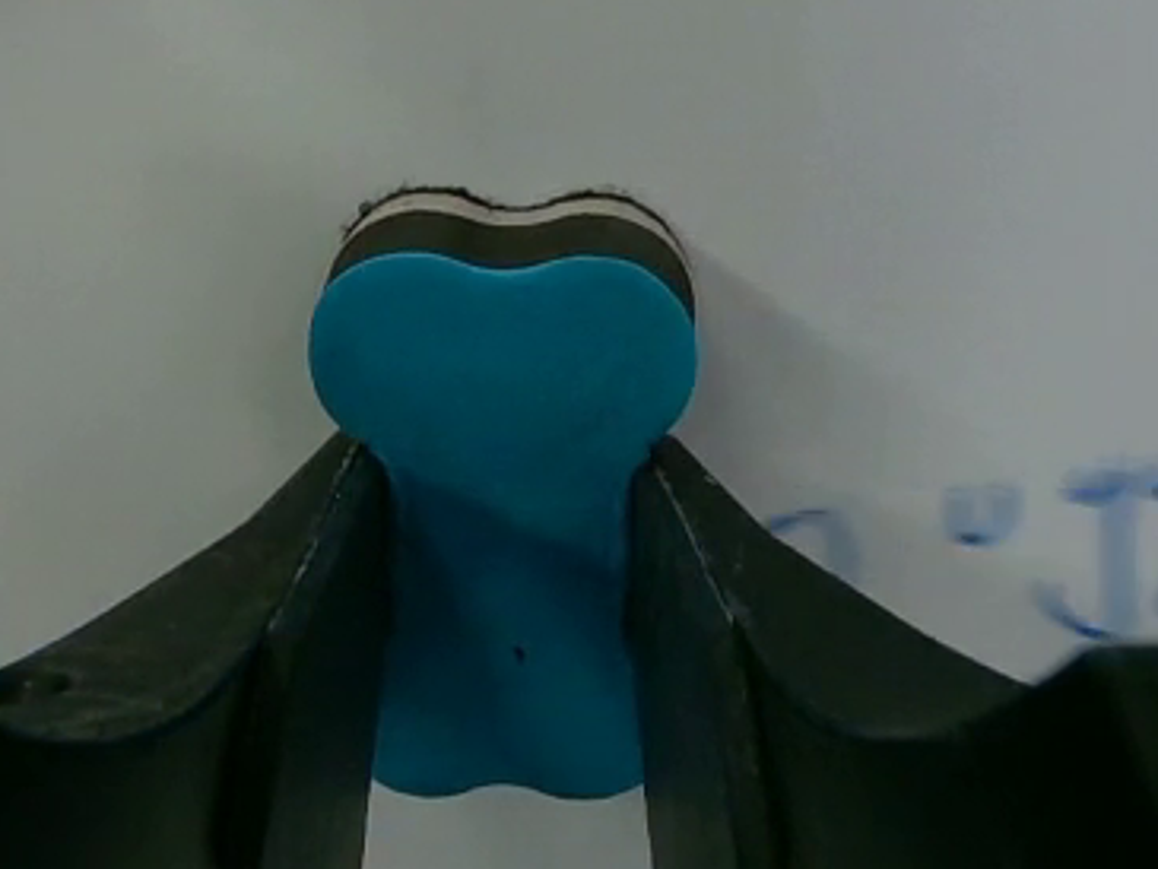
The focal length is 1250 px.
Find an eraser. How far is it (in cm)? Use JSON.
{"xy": [509, 398], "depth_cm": 12.8}
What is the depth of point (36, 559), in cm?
16.0
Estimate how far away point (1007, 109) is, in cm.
13.1
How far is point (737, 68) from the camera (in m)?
0.130
